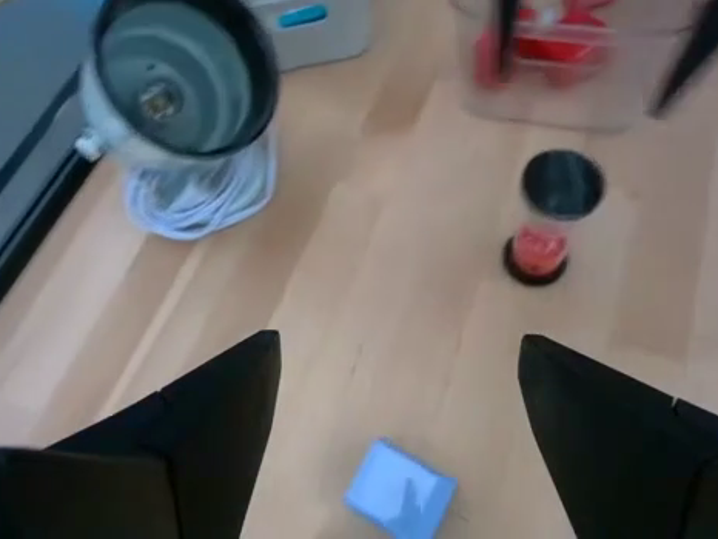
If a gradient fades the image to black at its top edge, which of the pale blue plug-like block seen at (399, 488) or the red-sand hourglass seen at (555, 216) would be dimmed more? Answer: the red-sand hourglass
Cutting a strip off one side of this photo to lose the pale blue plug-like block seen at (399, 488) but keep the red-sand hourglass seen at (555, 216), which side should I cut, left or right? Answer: left
